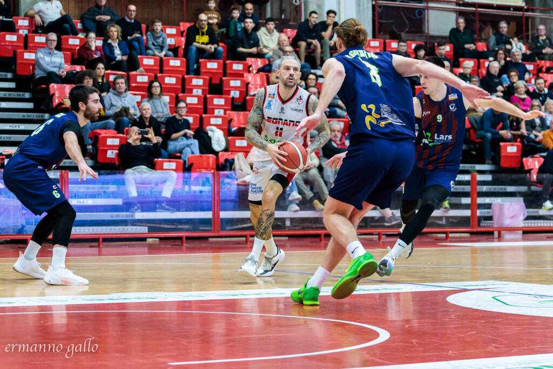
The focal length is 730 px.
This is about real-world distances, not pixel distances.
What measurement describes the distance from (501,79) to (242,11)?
754 centimetres

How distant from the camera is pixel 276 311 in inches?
191

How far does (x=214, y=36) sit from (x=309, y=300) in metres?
13.4

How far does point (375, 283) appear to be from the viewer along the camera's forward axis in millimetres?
6508

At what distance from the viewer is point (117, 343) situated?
146 inches

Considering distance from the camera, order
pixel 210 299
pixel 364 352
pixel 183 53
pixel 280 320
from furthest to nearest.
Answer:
pixel 183 53, pixel 210 299, pixel 280 320, pixel 364 352

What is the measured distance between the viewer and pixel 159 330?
405 centimetres

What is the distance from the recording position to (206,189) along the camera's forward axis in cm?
1286

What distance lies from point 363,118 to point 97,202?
8.18m

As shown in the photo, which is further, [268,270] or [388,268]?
[268,270]

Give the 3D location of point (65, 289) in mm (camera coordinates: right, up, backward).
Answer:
(-1787, -890, -6160)

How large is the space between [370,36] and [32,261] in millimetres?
16682

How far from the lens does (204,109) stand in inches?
663

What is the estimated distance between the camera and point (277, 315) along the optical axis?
468cm

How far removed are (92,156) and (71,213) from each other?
7063mm

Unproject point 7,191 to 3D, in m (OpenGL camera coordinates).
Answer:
(-4.28, -0.11, -11.59)

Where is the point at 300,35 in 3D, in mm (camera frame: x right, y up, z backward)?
(616, 3805, -18672)

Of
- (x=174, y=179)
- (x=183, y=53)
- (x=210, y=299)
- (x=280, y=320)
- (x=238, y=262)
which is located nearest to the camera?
(x=280, y=320)

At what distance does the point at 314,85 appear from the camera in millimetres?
15773

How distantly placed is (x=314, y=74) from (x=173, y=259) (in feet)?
24.7

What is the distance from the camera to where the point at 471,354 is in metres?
3.36

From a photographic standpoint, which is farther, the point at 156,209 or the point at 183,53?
the point at 183,53

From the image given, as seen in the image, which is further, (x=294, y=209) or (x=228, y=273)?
(x=294, y=209)
